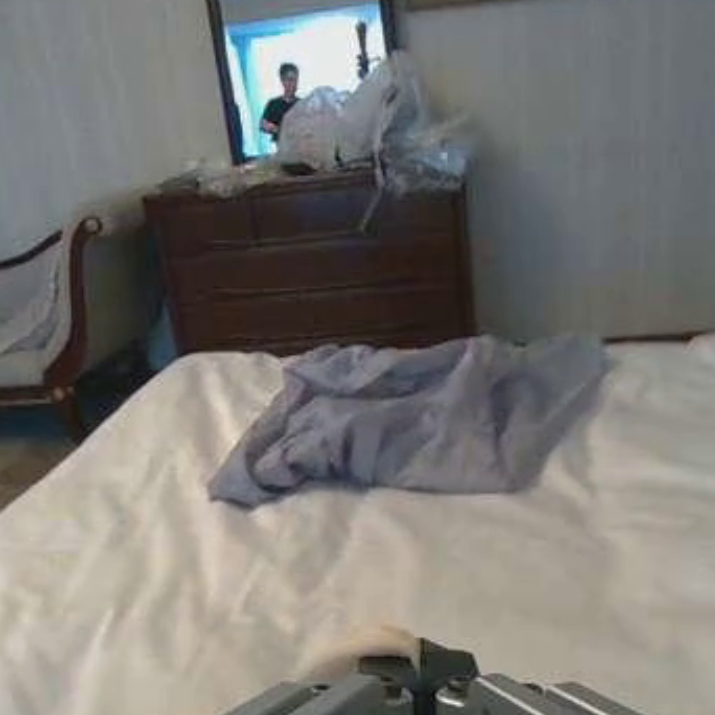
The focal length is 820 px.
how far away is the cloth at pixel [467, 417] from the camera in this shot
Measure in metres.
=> I'd say 1.066m.
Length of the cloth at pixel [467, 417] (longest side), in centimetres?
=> It measures roughly 48.4cm.
